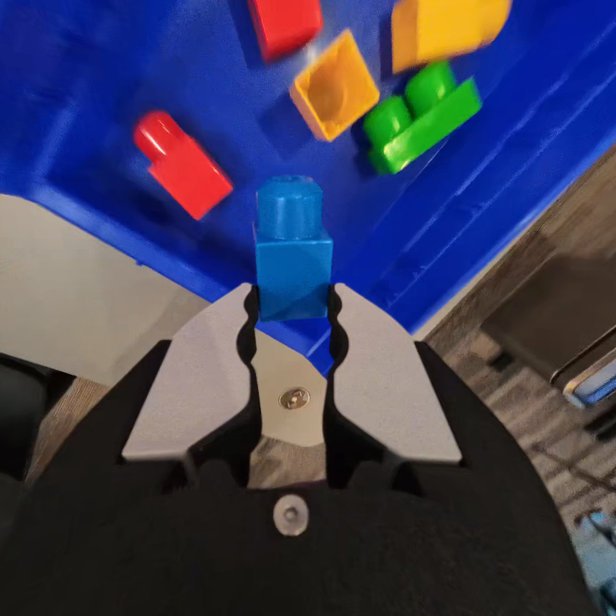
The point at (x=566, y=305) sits 109.9cm from the camera.
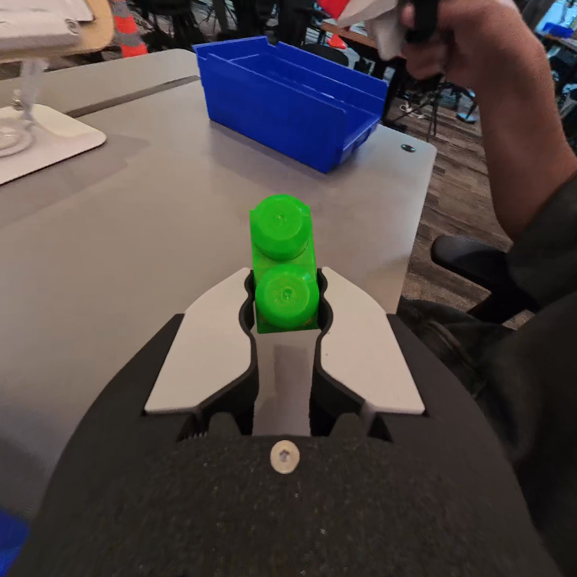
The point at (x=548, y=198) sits 29.4cm from the camera.
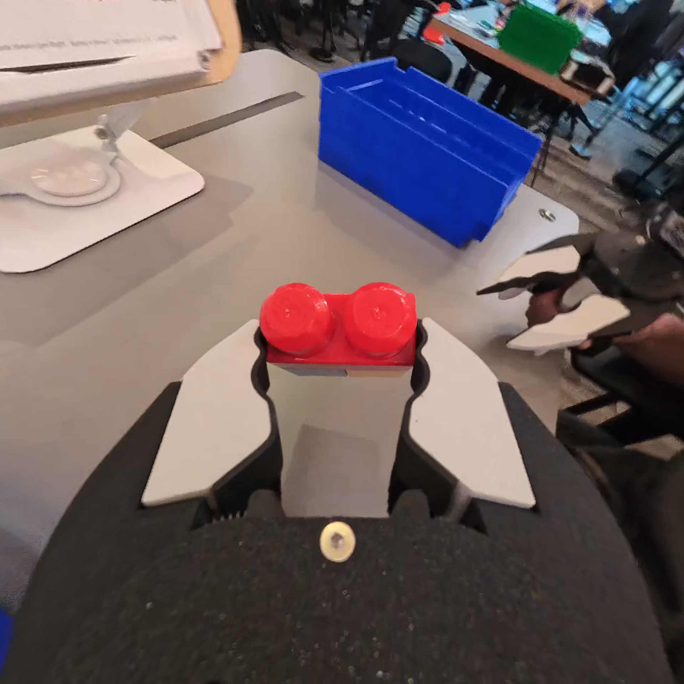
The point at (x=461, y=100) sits 46.3cm from the camera.
